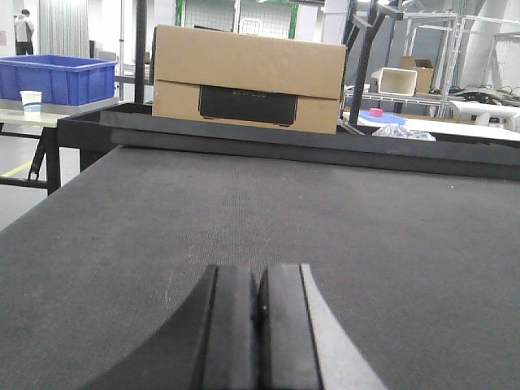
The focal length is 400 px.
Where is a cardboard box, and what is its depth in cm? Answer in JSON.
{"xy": [248, 77], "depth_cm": 96.7}
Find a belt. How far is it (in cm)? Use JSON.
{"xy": [325, 219], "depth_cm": 65.0}
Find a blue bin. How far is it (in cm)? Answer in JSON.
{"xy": [57, 79], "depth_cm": 148.6}
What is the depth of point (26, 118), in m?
1.392
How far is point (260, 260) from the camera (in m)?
0.502
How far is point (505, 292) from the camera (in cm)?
48.4
